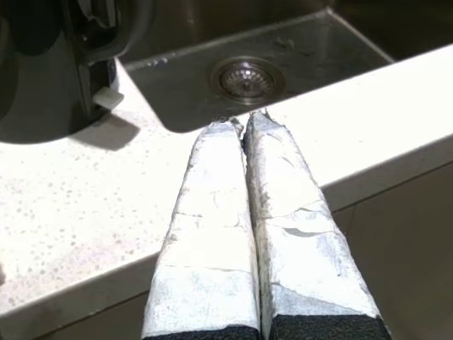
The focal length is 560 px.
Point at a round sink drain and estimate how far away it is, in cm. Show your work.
Location: (246, 77)
Opposite edges: (213, 70), (283, 90)
Span in pixels = sqrt((283 - 213)^2 + (90 - 70)^2) = 73 px
True span ≈ 11.4 cm
Depth = focal length * true span / span in pixels = 560 * 11.4 / 73 = 87.5 cm
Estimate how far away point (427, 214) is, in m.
0.606
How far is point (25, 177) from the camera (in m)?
0.428
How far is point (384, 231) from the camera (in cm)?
58.6
